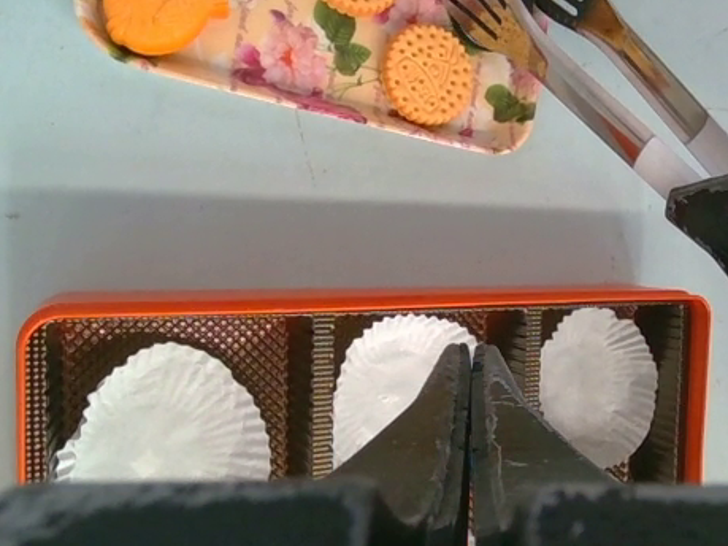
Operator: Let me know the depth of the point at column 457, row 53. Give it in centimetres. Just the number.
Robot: 33.7
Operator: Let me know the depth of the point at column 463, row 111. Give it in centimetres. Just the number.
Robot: 35.3
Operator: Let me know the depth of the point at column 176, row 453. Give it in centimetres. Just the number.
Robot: 31.4
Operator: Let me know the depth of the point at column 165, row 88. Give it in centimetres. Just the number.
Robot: 31.0
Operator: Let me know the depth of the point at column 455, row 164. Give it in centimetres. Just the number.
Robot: 35.5
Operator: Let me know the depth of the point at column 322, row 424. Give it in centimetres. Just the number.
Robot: 29.7
